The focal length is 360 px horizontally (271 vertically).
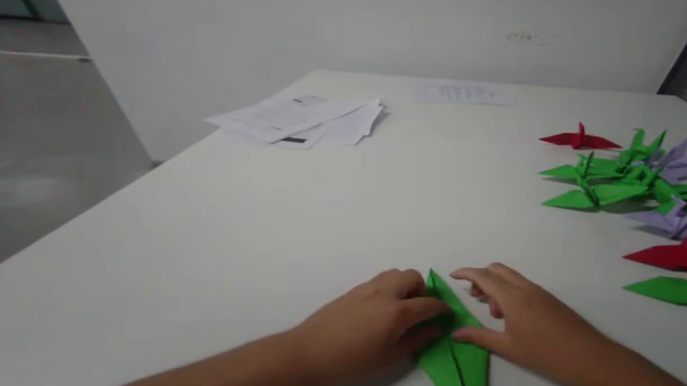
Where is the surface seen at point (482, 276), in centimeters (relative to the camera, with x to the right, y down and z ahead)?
(13.1, 10.4, 33.4)

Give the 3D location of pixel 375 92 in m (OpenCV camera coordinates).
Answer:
(0.083, -0.345, 0.907)

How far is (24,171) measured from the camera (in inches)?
65.96

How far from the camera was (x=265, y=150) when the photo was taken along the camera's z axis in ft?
2.287

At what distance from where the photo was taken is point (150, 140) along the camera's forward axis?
5.292ft

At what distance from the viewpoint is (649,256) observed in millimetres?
386

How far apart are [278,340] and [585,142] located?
2.157 ft

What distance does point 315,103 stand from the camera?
2.810 feet

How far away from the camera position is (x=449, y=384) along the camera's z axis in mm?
318

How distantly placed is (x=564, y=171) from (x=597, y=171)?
5.5 centimetres

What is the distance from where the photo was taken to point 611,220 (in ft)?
1.467

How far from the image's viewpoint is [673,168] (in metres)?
0.535

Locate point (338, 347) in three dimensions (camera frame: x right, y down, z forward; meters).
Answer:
(0.000, 0.156, 0.308)

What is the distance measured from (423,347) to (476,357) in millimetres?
49

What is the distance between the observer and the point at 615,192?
18.11 inches
